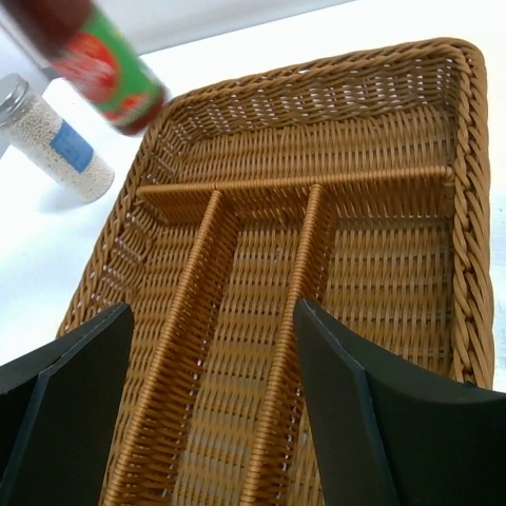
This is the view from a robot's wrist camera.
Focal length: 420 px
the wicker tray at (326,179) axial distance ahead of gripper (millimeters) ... 144
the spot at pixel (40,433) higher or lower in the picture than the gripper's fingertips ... lower
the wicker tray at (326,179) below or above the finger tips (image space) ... above
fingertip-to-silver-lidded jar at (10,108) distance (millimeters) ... 365
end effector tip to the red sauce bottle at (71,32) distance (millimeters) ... 219
